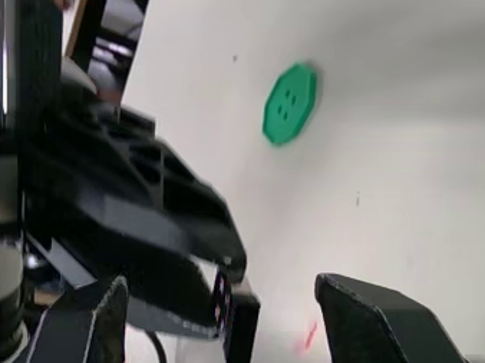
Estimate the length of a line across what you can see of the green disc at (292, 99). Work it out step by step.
Real span ≈ 4.9 cm
Opposite edges: (271, 142), (310, 64)
Span in pixels = √((310 - 271)² + (142 - 64)²) = 87 px
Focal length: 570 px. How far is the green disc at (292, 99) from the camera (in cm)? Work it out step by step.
Distance = focal length · real span / span in pixels = 570 · 4.9 / 87 = 32.1 cm
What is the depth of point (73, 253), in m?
0.155
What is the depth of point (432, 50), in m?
0.243
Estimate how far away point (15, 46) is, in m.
0.141
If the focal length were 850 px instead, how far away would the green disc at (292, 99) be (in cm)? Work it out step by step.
Distance = focal length · real span / span in pixels = 850 · 4.9 / 87 = 47.9 cm
